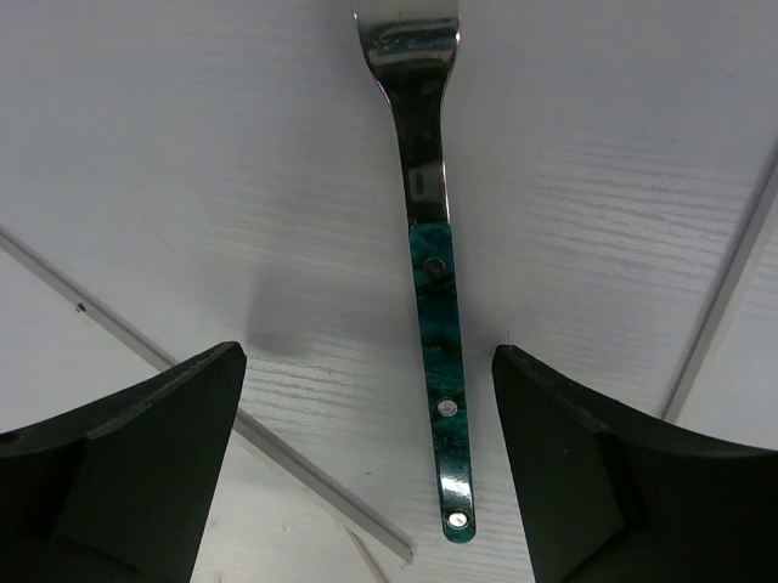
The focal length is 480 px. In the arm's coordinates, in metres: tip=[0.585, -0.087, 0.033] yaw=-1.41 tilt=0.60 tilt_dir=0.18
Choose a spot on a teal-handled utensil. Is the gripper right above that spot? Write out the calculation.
Teal-handled utensil: at (438, 352)
Going straight down, the gripper lands at: (367, 348)
Error right in the image: about 0.022 m
Error up in the image: about 0.003 m
Image right, in the arm's axes = (cos(yaw), sin(yaw)) = (cos(-1.41), sin(-1.41)) = (0.160, -0.987)
Image up, in the arm's axes = (-sin(yaw), cos(yaw)) = (0.987, 0.160)
Move = error right * image right + error up * image up = 0.022 * (0.160, -0.987) + 0.003 * (0.987, 0.160) = (0.006, -0.021) m
Goal = tip + move = (0.585, -0.087) + (0.006, -0.021) = (0.591, -0.108) m
Distance to move = sqrt(0.006^2 + (-0.021)^2) = 0.022 m
Lined up (within 0.02 m)? 0.022 >= 0.02, so no
